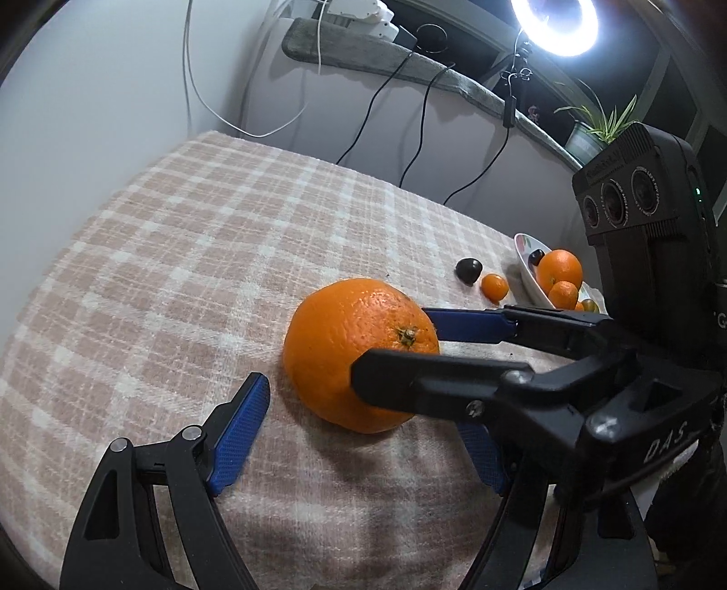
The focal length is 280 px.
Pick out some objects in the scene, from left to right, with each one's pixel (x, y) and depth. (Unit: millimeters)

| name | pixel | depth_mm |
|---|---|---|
| dark round fruit | [469, 270] | 245 |
| white bowl | [525, 244] | 328 |

